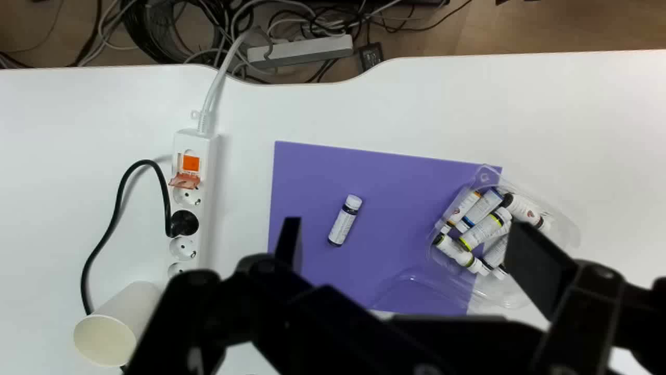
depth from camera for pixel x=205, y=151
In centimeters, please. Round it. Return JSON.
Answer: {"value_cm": 52}
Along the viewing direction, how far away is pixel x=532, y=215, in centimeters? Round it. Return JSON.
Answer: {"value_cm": 54}
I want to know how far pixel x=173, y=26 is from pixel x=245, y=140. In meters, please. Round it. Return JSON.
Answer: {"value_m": 1.06}
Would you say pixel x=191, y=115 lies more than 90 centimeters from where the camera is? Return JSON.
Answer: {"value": false}
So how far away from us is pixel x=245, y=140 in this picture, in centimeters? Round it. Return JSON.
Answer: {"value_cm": 54}
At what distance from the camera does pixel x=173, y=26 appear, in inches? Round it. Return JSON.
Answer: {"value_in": 53}
